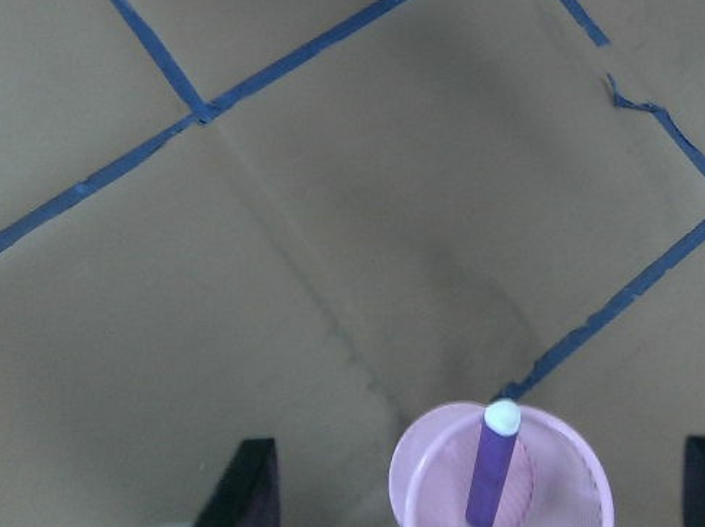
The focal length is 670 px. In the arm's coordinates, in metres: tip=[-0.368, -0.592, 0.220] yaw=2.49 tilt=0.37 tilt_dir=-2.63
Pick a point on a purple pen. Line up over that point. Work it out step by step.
Purple pen: pixel (503, 416)
Spot straight below the gripper: (395, 395)
Gap right in the picture ≈ 0.033 m
Gap up in the picture ≈ -0.002 m
Picture right, in the arm's axes = (cos(yaw), sin(yaw)) = (cos(2.49), sin(2.49)) = (-0.795, 0.606)
Picture up, in the arm's axes = (-sin(yaw), cos(yaw)) = (-0.606, -0.795)
Move = gap right × picture right + gap up × picture up = 0.033 × (-0.795, 0.606) + (-0.002) × (-0.606, -0.795) = (-0.025, 0.022) m
New position = tip + move = (-0.368, -0.592) + (-0.025, 0.022) = (-0.393, -0.570) m
Length of the move = √((-0.025)² + 0.022²) = 0.033 m
Lined up before the move (within 0.02 m)? 0.033 ≥ 0.02, so no
